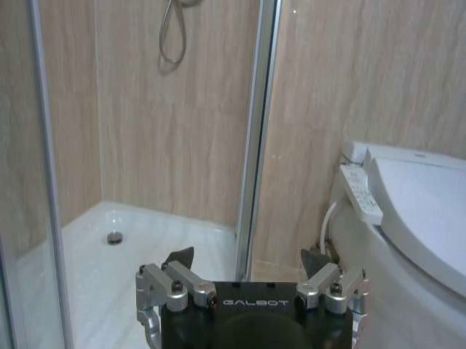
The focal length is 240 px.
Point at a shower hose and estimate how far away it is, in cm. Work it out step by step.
Pixel: (177, 61)
Edges: (161, 26), (186, 32)
Size in the image = sqrt((186 - 161)**2 + (32 - 26)**2) = 26 px
True size ~ 12.1 cm
Depth = focal length * true size / size in the image = 240 * 12.1 / 26 = 111.7 cm
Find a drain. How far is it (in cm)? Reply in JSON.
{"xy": [115, 236], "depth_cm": 117.9}
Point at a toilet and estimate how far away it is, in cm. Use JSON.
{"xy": [397, 222], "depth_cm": 70.9}
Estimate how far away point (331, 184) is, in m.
1.224
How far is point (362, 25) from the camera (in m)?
1.076
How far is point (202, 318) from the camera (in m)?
0.139
